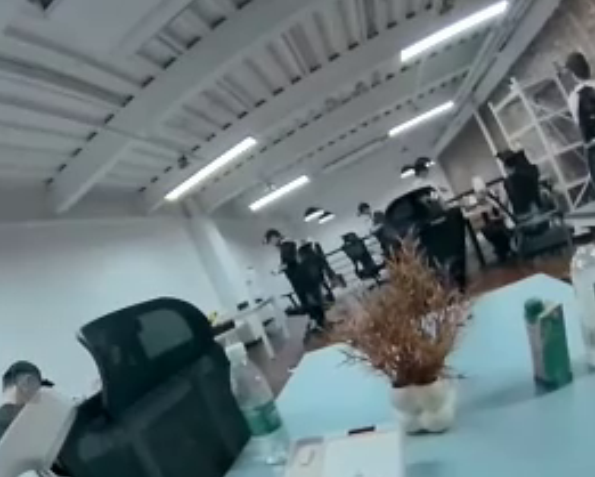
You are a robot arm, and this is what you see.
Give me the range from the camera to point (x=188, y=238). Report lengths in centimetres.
493.0 centimetres or so.

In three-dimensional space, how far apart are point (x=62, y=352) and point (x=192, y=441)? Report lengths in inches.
Around 104.7 inches.

